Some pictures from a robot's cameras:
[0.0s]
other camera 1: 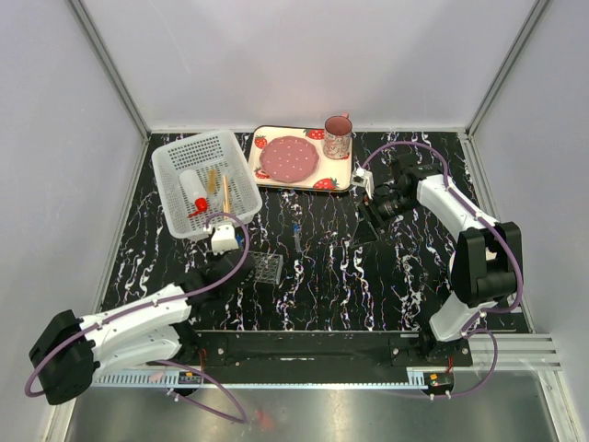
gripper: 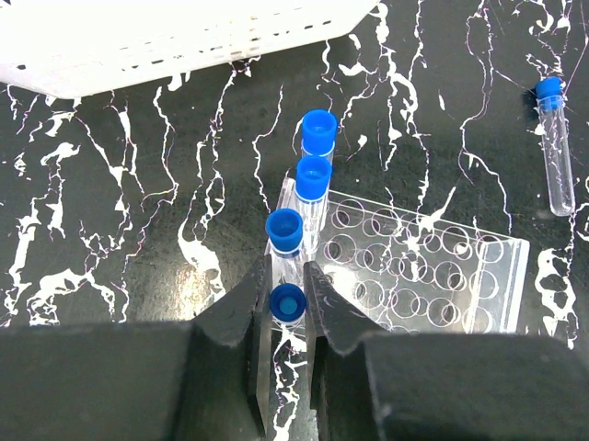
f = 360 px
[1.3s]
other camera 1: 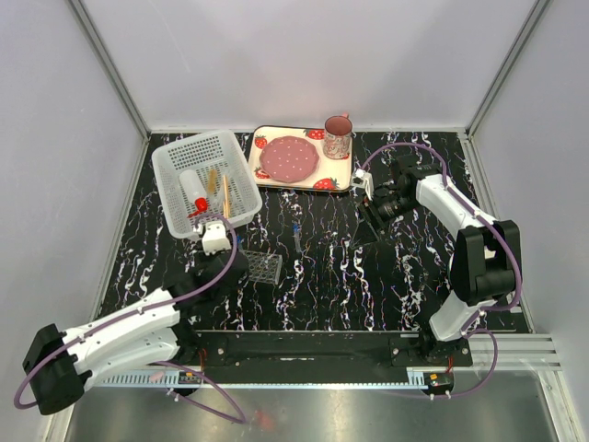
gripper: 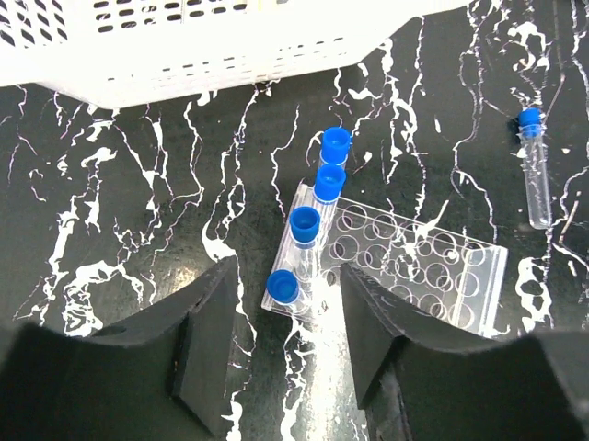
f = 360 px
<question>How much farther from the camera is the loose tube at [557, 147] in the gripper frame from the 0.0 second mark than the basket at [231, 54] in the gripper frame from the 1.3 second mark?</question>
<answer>8.5 cm</answer>
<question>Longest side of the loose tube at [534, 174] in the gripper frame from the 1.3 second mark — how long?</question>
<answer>8.9 cm</answer>
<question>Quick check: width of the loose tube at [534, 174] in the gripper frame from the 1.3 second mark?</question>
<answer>1.6 cm</answer>
